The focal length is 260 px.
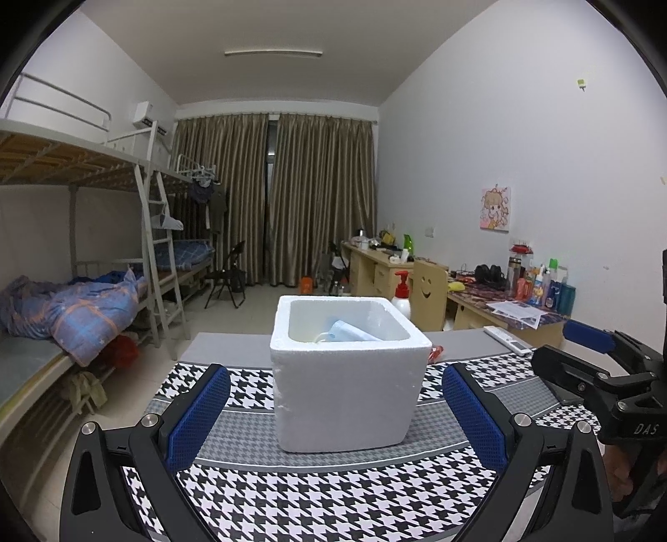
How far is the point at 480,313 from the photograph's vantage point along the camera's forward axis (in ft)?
3.082

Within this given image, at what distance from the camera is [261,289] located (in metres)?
3.686

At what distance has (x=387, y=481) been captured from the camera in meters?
0.242

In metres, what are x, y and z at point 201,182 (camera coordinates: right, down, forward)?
(-1.547, -1.259, 2.508)

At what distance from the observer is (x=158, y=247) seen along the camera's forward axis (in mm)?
2770

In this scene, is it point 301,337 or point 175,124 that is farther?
point 175,124

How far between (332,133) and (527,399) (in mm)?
4112

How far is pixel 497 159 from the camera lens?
1364 mm

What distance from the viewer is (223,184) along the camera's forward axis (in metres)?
3.374

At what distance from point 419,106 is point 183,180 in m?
2.748

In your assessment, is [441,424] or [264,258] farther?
[264,258]

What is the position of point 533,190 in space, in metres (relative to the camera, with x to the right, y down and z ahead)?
(1.178, -0.597, 1.101)

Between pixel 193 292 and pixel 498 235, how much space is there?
3.238 metres

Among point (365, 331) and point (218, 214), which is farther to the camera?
point (218, 214)

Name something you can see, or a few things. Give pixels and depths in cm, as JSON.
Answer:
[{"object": "white foam box", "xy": [346, 396], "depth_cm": 26.0}, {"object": "pale blue face mask", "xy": [348, 332], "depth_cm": 38.4}, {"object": "black-and-white houndstooth cloth", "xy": [317, 496], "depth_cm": 21.8}]

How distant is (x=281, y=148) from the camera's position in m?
3.397

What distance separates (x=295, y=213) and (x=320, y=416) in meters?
3.716

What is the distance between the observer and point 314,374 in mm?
248
